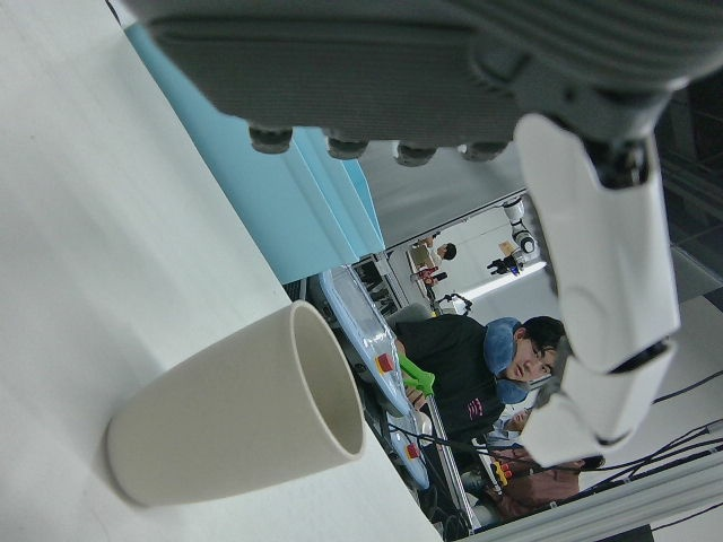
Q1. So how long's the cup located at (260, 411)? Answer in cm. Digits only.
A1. 12

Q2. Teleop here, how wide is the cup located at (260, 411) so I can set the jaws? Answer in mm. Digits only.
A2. 66

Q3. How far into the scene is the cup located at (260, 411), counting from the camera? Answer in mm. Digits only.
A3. 212

